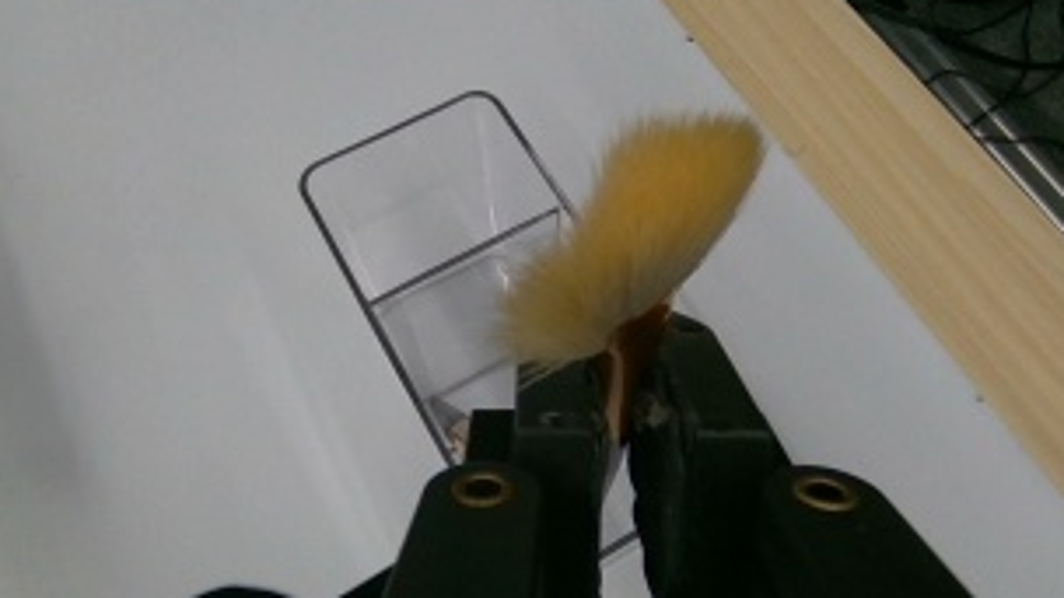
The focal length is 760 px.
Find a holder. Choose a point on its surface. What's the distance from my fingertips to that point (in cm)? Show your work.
Where the fingertips would meet: pixel (591, 356), depth ≈ 11.2 cm
Holder: pixel (404, 197), depth ≈ 23.6 cm
Forward = object depth − fingertip depth = 23.6 − 11.2 = 12.4 cm
Right of the fingertips ≈ -4.8 cm
Down from the fingertips ≈ -4.2 cm
Distance = √(forward² + right² + down²) = √(12.4² + (-4.8)² + (-4.2)²) = 13.9 cm
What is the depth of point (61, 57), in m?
0.352
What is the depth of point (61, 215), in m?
0.321
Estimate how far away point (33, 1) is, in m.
0.363
